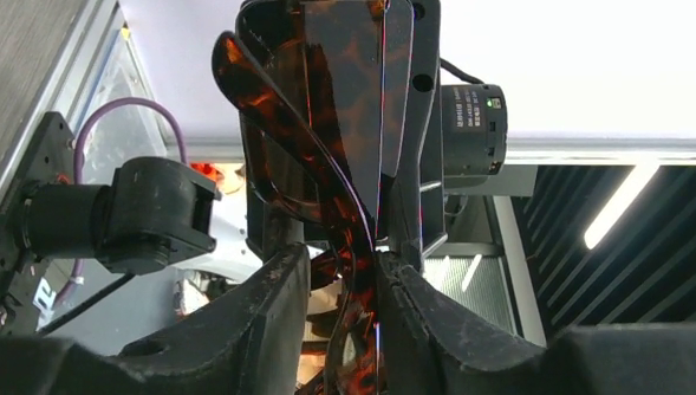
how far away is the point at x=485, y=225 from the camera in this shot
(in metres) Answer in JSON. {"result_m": 5.100}
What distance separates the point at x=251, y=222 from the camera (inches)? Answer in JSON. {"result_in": 8.6}
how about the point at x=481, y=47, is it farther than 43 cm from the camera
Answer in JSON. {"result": true}
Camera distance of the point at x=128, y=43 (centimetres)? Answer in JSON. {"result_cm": 63.2}
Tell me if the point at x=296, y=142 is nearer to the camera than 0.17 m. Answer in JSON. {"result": true}
